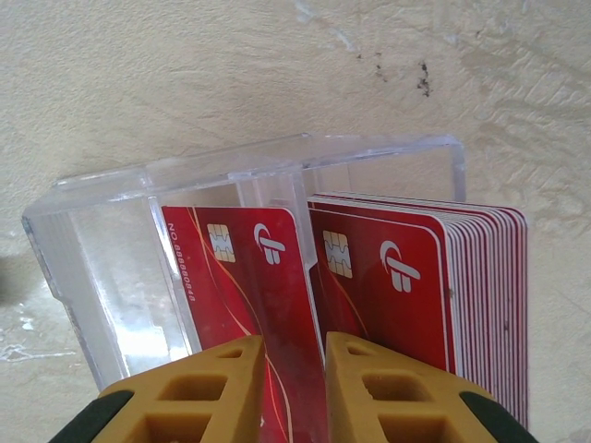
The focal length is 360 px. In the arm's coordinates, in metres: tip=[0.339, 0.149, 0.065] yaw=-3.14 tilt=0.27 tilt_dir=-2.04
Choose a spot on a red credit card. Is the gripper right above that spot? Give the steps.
Red credit card: pixel (238, 258)
Spot straight below the gripper: (295, 350)
Error right in the image ≈ -0.015 m
Error up in the image ≈ 0.022 m
Image right, in the arm's axes = (cos(yaw), sin(yaw)) = (cos(-3.14), sin(-3.14)) = (-1.000, -0.002)
Image up, in the arm's axes = (-sin(yaw), cos(yaw)) = (0.002, -1.000)
Move = error right × image right + error up × image up = -0.015 × (-1.000, -0.002) + 0.022 × (0.002, -1.000) = (0.015, -0.022) m
Goal = tip + move = (0.339, 0.149) + (0.015, -0.022) = (0.354, 0.127) m
Length of the move = √(0.015² + (-0.022)²) = 0.027 m
Lined up (within 0.02 m)? 0.027 ≥ 0.02, so no
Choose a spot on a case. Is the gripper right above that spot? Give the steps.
Case: pixel (97, 233)
Spot straight below the gripper: (295, 350)
Error right in the image ≈ -0.068 m
Error up in the image ≈ 0.018 m
Image right, in the arm's axes = (cos(yaw), sin(yaw)) = (cos(-3.14), sin(-3.14)) = (-1.000, -0.002)
Image up, in the arm's axes = (-sin(yaw), cos(yaw)) = (0.002, -1.000)
Move = error right × image right + error up × image up = -0.068 × (-1.000, -0.002) + 0.018 × (0.002, -1.000) = (0.068, -0.018) m
Goal = tip + move = (0.339, 0.149) + (0.068, -0.018) = (0.407, 0.131) m
Length of the move = √(0.068² + (-0.018)²) = 0.070 m
Lined up (within 0.02 m)? 0.070 ≥ 0.02, so no
